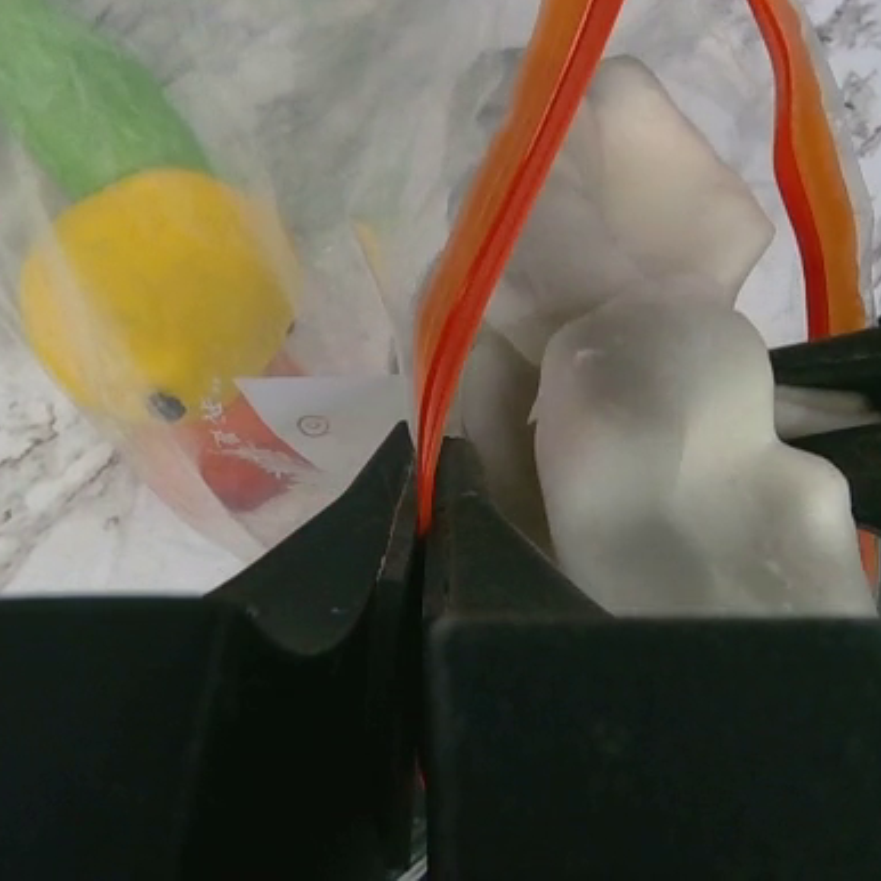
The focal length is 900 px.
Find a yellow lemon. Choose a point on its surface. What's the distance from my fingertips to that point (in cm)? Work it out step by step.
Where the fingertips would meet: at (426, 457), depth ≈ 14.9 cm
Yellow lemon: at (156, 288), depth ≈ 27.1 cm
Ahead = object depth − fingertip depth = 27.1 − 14.9 = 12.2 cm
Right of the fingertips ≈ -8.7 cm
Down from the fingertips ≈ -3.6 cm
Straight-line distance = √(ahead² + right² + down²) = √(12.2² + (-8.7)² + (-3.6)²) = 15.4 cm
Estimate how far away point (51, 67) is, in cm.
27.4
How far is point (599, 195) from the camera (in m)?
0.165
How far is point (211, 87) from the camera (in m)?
0.311
